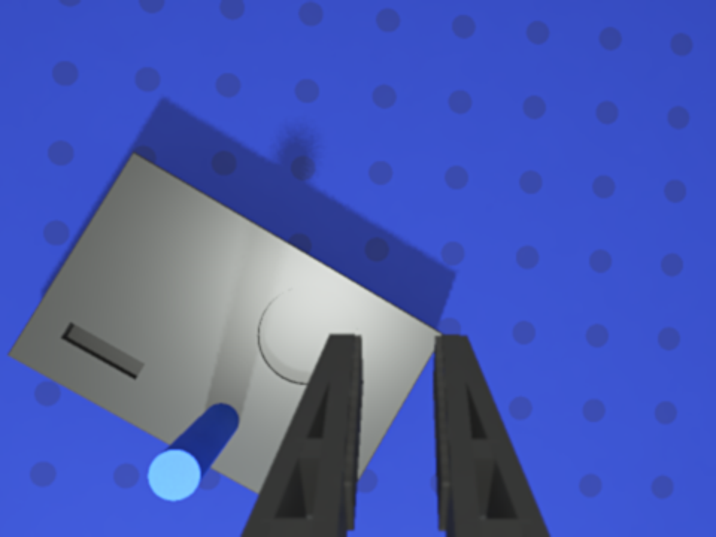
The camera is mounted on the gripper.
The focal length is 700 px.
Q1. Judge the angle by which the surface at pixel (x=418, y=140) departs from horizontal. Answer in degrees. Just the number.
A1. 0

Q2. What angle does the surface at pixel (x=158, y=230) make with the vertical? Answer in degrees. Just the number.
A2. 90

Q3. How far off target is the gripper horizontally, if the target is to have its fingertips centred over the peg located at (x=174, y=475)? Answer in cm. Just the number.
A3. 5.4

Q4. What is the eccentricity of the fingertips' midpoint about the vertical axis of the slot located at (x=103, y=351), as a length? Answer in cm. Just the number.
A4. 8.0

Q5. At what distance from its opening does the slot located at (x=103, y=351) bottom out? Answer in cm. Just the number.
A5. 0.5

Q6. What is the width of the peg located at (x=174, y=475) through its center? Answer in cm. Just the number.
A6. 1.1

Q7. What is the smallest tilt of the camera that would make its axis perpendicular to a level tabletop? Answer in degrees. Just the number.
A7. 1

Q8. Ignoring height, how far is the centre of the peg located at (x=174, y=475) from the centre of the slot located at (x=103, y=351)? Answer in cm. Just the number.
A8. 3.9

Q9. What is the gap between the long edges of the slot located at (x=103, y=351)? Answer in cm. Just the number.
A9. 0.5

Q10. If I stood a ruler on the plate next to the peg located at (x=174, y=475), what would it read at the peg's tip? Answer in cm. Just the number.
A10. 5.6

